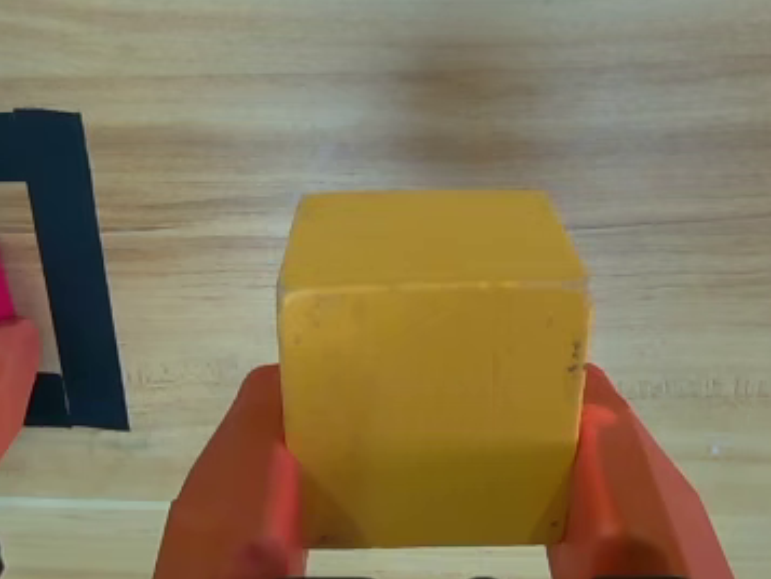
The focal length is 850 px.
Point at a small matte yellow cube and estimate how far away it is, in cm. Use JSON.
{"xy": [435, 307], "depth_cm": 10.7}
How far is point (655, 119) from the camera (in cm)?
22.6
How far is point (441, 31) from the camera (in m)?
0.22
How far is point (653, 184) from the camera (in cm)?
23.3
